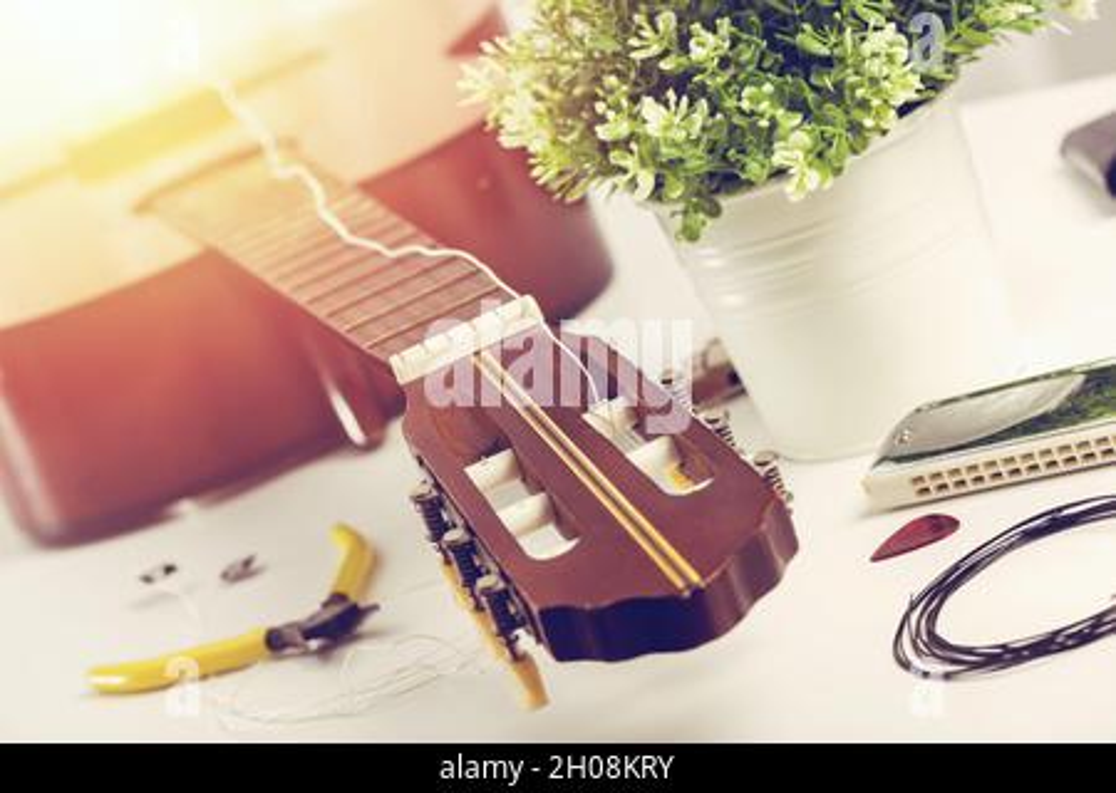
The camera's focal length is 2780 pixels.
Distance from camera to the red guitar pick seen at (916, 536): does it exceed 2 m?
no
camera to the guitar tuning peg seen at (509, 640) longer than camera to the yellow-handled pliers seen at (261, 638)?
no
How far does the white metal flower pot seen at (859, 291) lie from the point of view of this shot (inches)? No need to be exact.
39 in from the camera.
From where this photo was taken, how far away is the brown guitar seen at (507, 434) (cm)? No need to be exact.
Somewhere near 91 cm.
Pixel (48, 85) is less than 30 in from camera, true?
no
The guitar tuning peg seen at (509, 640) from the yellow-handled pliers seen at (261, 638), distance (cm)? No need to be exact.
Around 20 cm.
